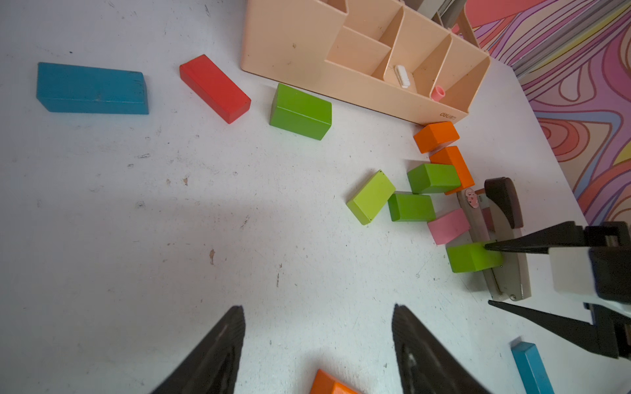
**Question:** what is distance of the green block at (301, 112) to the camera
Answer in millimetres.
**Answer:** Close to 219 mm.

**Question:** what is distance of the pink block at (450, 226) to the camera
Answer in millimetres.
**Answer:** Close to 279 mm.

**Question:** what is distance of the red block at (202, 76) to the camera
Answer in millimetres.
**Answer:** Close to 204 mm.

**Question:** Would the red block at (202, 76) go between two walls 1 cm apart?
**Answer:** No.

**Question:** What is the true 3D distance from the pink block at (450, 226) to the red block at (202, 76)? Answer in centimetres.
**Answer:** Looks like 31.8 cm.

